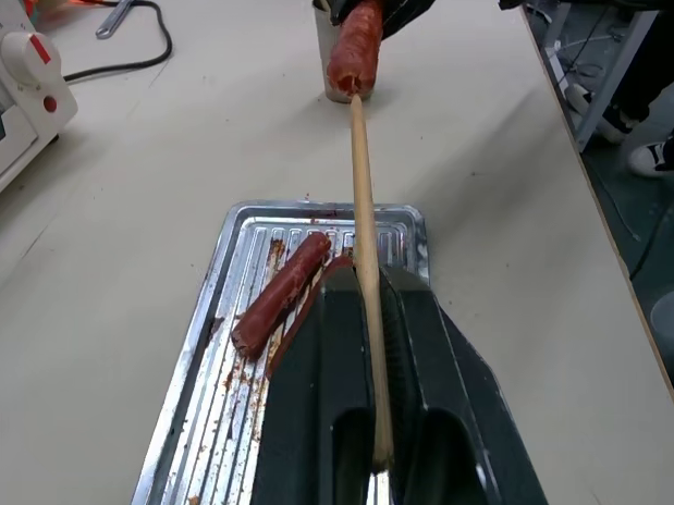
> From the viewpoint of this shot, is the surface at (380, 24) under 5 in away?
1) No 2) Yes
1
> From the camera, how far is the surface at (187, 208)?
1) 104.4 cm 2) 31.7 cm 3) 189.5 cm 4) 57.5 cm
2
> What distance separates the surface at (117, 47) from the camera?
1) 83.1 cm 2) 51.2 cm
2
